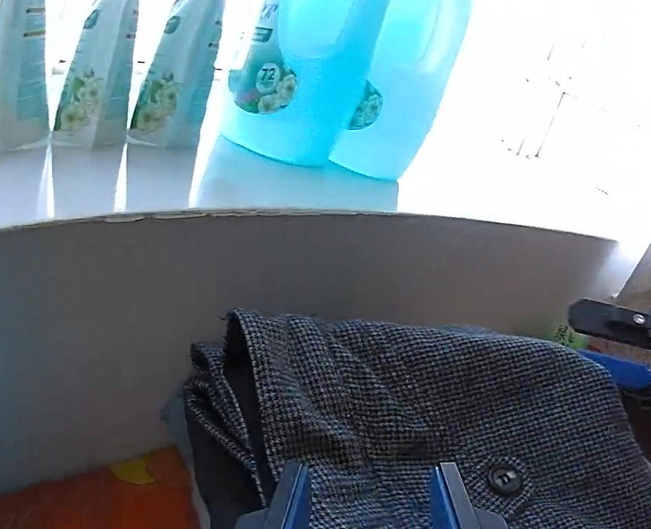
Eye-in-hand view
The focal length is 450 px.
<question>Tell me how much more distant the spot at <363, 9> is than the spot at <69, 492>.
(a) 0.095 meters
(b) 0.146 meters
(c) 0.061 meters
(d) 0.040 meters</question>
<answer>a</answer>
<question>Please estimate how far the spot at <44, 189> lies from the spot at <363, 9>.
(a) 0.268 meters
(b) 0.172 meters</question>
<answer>a</answer>
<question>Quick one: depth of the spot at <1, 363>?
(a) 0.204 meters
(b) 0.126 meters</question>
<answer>a</answer>
